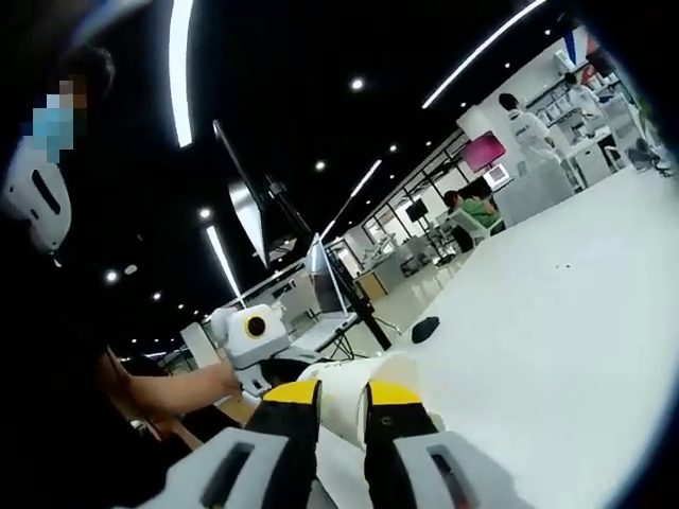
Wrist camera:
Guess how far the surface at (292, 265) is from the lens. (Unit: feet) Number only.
16.5
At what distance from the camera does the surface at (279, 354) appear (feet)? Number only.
0.8
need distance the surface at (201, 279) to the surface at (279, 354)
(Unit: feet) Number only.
16.0
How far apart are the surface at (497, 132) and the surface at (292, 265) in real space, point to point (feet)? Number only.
18.0
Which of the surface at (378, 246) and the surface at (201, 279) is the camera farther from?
surface at (378, 246)
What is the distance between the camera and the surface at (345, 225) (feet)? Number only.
17.9
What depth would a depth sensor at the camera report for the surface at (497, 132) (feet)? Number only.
9.9
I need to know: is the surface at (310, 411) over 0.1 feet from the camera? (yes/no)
yes
